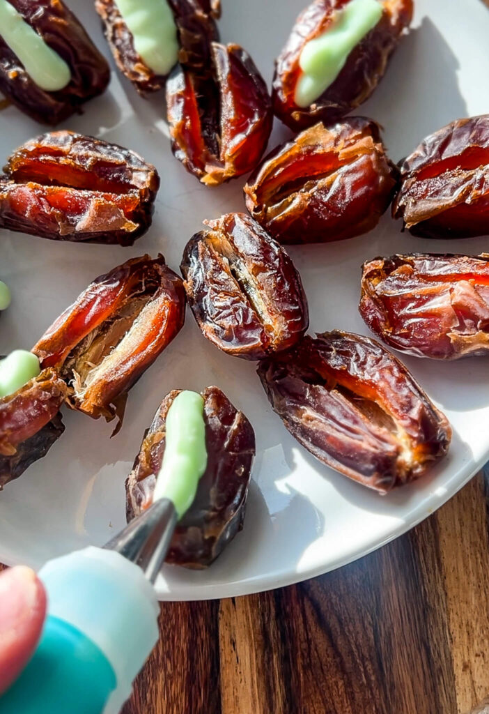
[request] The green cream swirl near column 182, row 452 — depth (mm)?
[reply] It's roughly 215 millimetres from the lens.
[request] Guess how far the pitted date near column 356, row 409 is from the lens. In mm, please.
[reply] About 230 millimetres.
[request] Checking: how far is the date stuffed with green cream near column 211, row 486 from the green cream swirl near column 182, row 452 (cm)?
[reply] Estimated: 1.0 centimetres.
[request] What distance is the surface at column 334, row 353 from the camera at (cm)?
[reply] It's about 23.5 centimetres away.
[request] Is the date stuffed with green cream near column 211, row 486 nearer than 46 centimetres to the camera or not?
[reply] Yes.
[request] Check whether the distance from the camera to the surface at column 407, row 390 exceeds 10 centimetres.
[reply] Yes.
